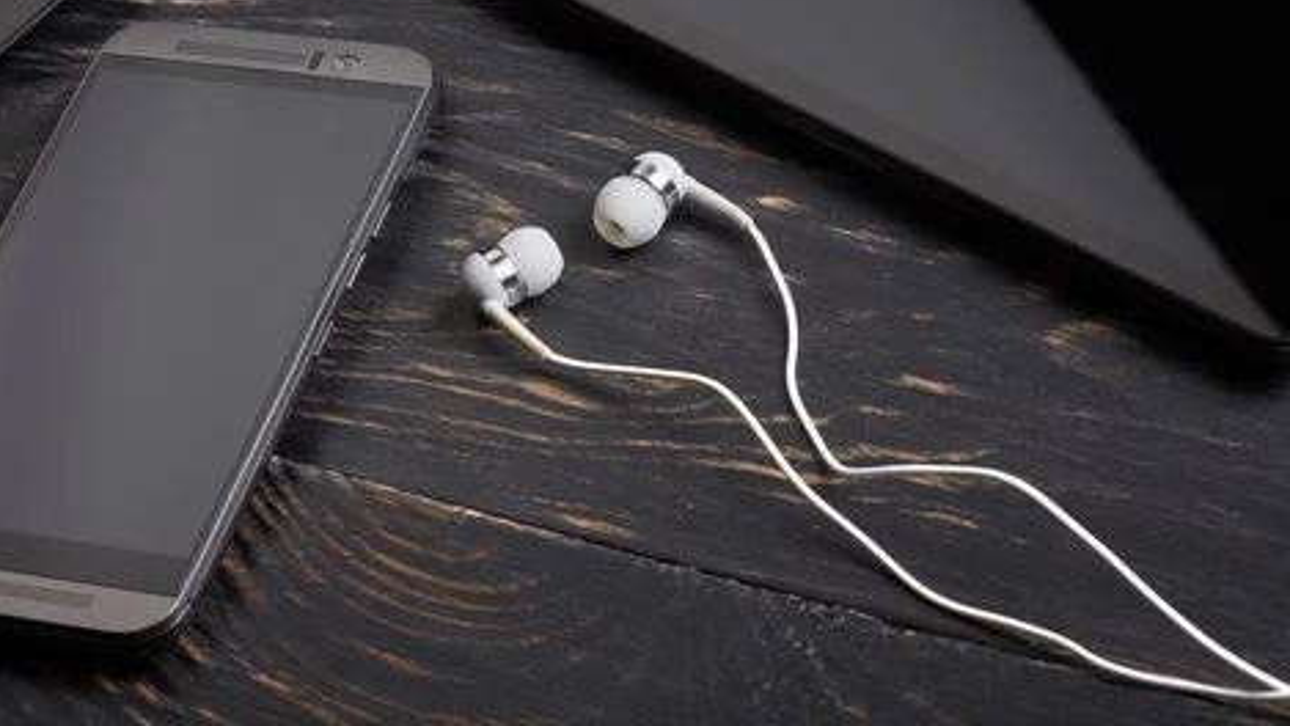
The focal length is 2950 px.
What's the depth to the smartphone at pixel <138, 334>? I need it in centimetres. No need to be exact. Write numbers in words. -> Sixty centimetres.
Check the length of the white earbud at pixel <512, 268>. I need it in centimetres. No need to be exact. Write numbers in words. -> Two centimetres.
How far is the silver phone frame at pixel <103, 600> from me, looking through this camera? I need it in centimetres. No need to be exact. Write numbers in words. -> Fifty-six centimetres.
